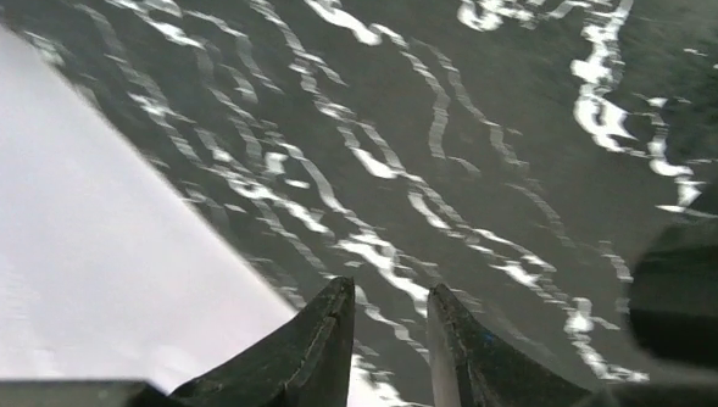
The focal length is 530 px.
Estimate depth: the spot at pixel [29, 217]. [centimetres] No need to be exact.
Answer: 42 cm
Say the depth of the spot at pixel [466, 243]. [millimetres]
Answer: 287 mm
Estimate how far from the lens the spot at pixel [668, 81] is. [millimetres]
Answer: 203 mm
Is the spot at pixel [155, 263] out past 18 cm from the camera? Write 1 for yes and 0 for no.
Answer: 1
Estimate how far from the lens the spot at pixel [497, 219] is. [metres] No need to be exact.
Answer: 0.27 m
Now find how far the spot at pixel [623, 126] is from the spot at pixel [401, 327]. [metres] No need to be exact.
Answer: 0.19 m
